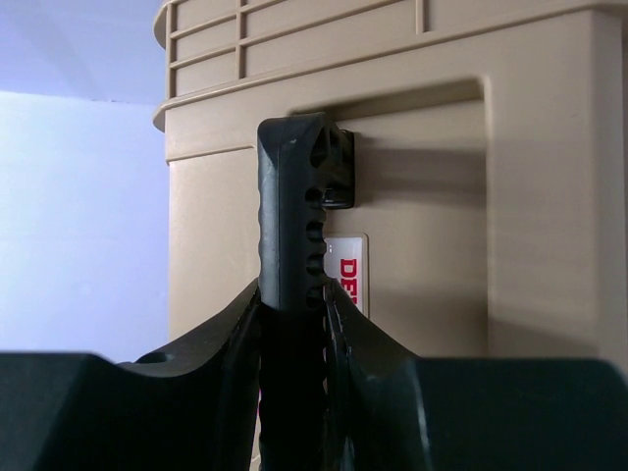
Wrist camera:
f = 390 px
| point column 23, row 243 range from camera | 80 centimetres |
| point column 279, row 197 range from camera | 10 centimetres |
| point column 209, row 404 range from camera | 6 centimetres |
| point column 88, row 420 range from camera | 3 centimetres |
